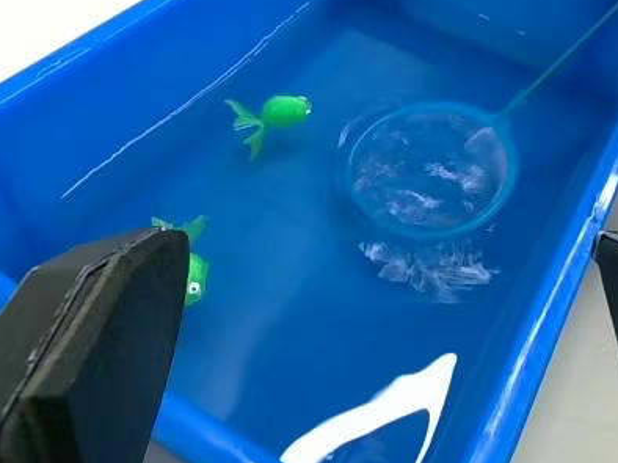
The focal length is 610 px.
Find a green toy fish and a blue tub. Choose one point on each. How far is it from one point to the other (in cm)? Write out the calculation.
Green toy fish: at (284, 112), depth ≈ 27.0 cm
Blue tub: at (416, 410), depth ≈ 20.3 cm
Offset across the image ≈ 12.3 cm
Depth offset = 27.0 − 20.3 = 6.7 cm
Total distance = √(offset across the image² + depth offset²) = √(12.3² + 6.7²) = 14.0 cm
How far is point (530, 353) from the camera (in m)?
0.158
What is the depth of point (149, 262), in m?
0.079
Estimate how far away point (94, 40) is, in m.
0.209
